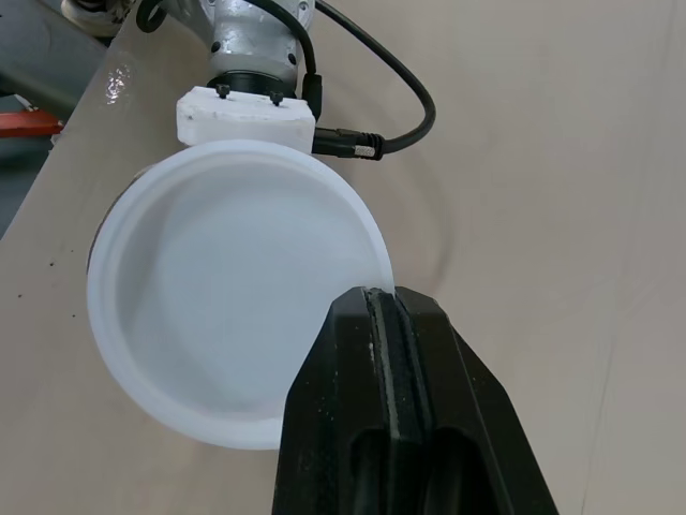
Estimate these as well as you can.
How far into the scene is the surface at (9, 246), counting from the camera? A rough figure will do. 23 centimeters
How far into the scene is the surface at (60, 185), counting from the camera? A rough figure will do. 24 centimeters
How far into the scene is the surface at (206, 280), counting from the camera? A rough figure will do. 10 centimeters
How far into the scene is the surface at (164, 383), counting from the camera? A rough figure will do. 10 centimeters
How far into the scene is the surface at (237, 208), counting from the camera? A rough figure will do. 10 centimeters
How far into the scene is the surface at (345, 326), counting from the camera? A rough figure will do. 7 centimeters
